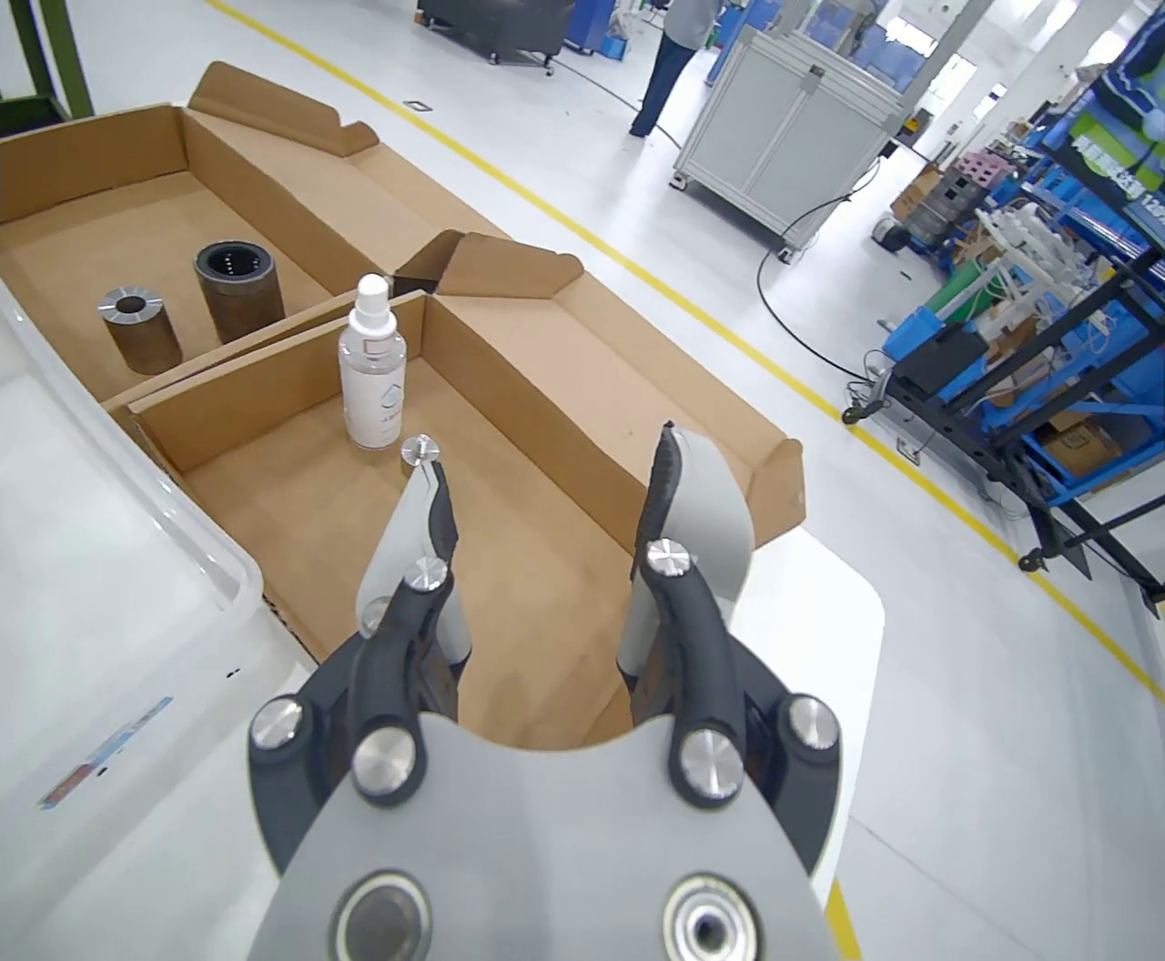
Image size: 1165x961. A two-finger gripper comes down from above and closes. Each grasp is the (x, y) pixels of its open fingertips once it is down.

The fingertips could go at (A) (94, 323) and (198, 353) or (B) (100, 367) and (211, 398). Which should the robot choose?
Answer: A

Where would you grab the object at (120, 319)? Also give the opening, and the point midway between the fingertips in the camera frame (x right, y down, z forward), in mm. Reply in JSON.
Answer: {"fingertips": [[100, 350], [190, 325]], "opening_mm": 60, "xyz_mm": [-308, -96, 307]}

